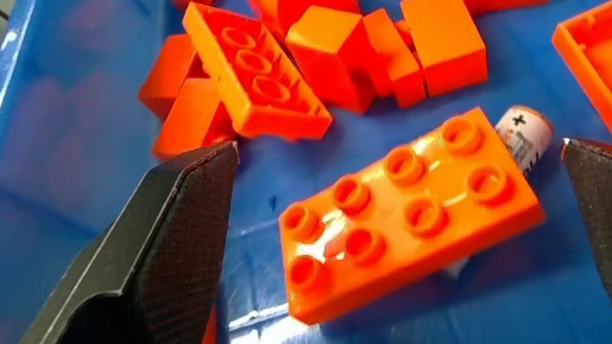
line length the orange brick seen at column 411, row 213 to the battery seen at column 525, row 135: 36 millimeters
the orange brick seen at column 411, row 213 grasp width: 31 millimeters
